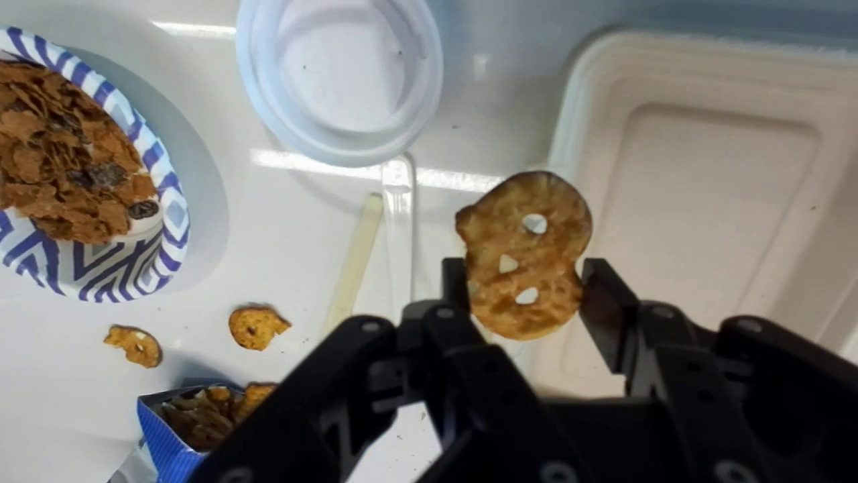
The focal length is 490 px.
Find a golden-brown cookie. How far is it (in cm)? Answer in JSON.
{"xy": [257, 324], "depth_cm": 31.7}
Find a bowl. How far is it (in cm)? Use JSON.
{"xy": [120, 270], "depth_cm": 28.5}
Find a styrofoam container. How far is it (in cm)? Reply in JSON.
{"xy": [704, 149], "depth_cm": 21.5}
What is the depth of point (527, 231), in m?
0.156
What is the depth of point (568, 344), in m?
0.282
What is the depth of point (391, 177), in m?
0.251
